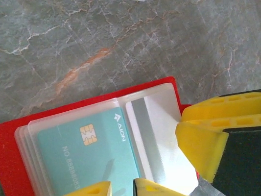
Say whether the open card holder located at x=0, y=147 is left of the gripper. yes
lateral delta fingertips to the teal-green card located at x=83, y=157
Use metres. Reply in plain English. Compared with the fingertips, the teal-green card located at x=83, y=157 sits off to the side by 0.022 metres left.
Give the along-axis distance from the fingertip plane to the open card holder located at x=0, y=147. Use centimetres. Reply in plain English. To be level with the open card holder located at x=0, y=147, the gripper must still advance 0.8 centimetres.
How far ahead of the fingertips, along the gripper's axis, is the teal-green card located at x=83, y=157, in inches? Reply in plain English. The forward offset of the teal-green card located at x=83, y=157 from the gripper's fingertips along the tool axis is 0.7 inches.
